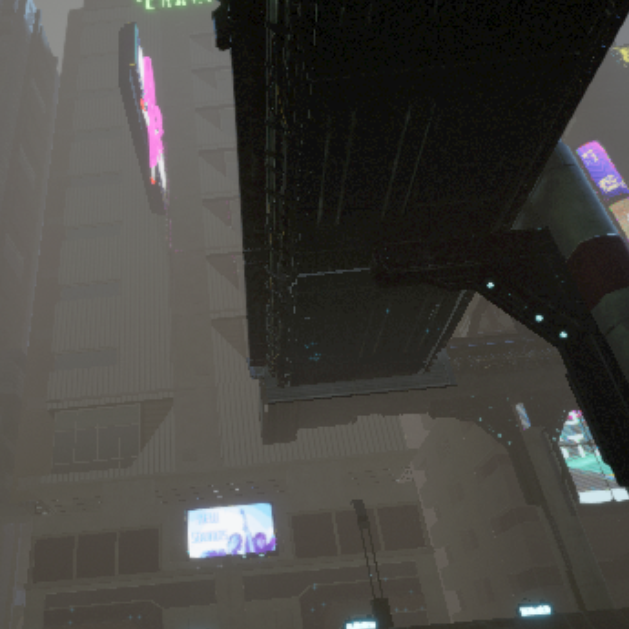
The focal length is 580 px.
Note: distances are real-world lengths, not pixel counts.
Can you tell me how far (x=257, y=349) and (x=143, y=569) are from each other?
79.1 ft

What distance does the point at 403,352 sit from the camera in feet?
55.0

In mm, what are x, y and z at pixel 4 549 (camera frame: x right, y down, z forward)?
(-25328, 19223, 45035)

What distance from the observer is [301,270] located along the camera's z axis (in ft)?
40.9

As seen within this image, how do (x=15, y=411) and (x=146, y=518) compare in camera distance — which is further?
(x=15, y=411)

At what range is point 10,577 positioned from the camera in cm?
4570

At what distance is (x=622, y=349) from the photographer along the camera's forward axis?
10820 millimetres

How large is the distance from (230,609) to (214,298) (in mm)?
21074

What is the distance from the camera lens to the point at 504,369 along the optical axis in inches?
1062

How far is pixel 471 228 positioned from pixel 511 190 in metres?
1.13

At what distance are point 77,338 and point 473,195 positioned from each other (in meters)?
36.8

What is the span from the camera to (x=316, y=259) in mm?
12218

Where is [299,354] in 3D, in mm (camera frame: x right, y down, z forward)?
(-484, 1051, 15910)

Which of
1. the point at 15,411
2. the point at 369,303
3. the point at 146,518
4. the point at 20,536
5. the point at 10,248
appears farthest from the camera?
the point at 10,248

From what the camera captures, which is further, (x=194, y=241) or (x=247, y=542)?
(x=194, y=241)

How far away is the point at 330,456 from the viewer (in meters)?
38.2

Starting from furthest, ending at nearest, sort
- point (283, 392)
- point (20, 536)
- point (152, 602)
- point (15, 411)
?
1. point (20, 536)
2. point (15, 411)
3. point (152, 602)
4. point (283, 392)

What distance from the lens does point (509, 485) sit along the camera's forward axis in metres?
34.3

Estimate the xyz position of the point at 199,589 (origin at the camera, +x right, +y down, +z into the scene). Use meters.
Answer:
(-6.85, 15.96, 34.10)

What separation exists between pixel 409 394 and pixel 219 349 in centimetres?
1798

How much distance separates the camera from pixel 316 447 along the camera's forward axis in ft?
128

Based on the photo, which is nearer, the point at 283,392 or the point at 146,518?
the point at 283,392

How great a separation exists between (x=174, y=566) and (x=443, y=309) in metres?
27.3
